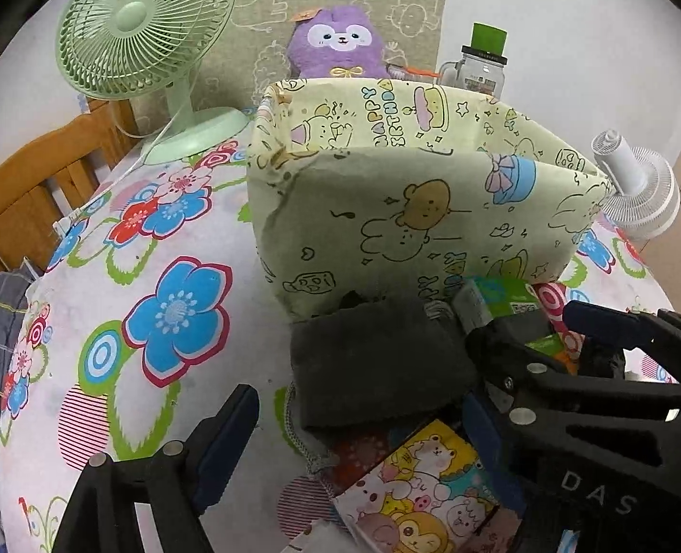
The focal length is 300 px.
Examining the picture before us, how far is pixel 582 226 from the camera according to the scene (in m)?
0.14

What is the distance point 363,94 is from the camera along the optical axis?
7.90 inches

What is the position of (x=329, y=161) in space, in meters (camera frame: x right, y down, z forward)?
(-0.004, -0.036, 0.088)

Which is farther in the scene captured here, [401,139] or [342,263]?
[401,139]

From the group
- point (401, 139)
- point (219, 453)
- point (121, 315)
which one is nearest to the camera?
point (219, 453)

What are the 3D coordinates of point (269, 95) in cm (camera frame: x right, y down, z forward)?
(-4.5, -11.4, 15.6)

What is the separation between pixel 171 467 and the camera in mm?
58

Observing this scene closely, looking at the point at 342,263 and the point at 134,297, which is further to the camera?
the point at 134,297

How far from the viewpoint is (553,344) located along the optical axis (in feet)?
0.41

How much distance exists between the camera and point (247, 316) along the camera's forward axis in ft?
0.55

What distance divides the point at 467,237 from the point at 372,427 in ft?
0.31

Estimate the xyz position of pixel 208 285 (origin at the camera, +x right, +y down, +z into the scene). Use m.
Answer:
(-0.089, 0.005, 0.184)

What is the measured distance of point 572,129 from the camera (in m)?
0.51

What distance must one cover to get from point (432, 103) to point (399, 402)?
231mm

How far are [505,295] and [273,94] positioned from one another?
192 mm

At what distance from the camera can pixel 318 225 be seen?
10.6 centimetres

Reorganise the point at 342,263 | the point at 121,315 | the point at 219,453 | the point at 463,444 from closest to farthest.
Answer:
the point at 219,453 < the point at 463,444 < the point at 342,263 < the point at 121,315

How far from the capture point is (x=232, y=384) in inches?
5.53

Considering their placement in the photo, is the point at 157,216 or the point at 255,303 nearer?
the point at 255,303

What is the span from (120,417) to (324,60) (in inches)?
17.36

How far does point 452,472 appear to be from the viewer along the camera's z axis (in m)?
0.09

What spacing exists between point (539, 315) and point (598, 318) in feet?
0.12
